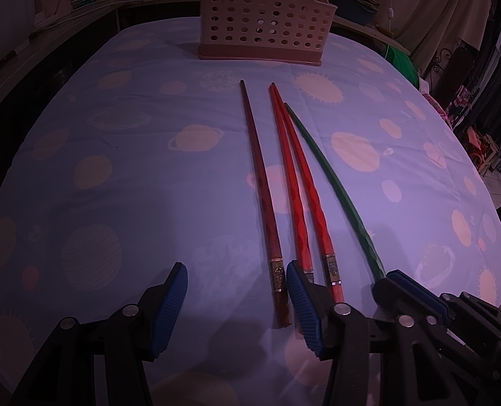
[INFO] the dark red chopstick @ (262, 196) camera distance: 15.6 cm.
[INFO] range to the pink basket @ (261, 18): 21.8 cm.
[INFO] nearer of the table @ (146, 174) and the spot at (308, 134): The table @ (146, 174).
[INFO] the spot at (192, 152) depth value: 17.0 cm.
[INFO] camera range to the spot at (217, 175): 16.1 cm.
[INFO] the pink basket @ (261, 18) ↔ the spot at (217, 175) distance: 22.5 cm.
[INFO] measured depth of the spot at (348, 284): 13.2 cm.
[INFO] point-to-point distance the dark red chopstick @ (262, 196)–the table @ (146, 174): 8.5 cm.
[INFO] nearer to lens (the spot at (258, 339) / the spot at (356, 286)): The spot at (258, 339).
